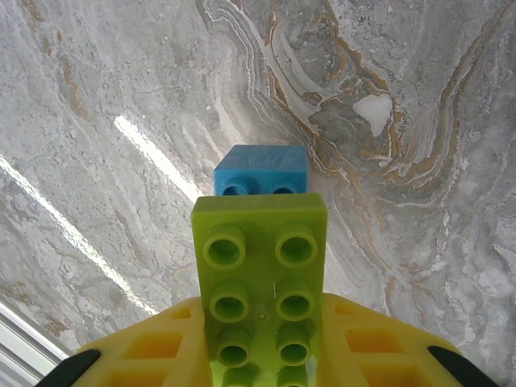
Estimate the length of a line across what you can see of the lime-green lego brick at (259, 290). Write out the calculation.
Real span ≈ 3.1 cm
Edges: (200, 292), (322, 288)
Span in pixels = √((322 - 200)² + (292 - 288)²) = 122 px
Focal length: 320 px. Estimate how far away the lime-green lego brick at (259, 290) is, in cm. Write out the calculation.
Distance = focal length · real span / span in pixels = 320 · 3.1 / 122 = 8.1 cm
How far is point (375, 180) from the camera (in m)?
0.179
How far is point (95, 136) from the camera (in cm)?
18.8
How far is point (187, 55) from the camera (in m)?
0.166
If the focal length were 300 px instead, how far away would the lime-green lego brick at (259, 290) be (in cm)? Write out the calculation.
Distance = focal length · real span / span in pixels = 300 · 3.1 / 122 = 7.6 cm
